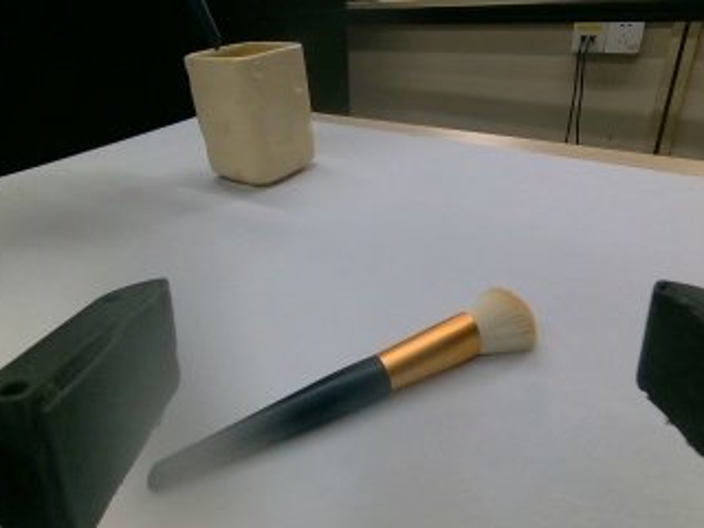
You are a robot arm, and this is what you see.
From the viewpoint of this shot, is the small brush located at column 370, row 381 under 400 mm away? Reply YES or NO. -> YES
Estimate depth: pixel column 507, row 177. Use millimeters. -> Looks like 397 mm.
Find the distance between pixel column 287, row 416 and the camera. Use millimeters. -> It's roughly 186 mm from the lens.
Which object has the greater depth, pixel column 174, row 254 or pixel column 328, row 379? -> It's pixel column 174, row 254.
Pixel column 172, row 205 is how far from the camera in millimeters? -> That's 408 mm.
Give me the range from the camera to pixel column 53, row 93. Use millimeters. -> It's roughly 785 mm from the lens.
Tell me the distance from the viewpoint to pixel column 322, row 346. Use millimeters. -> About 236 mm from the camera.
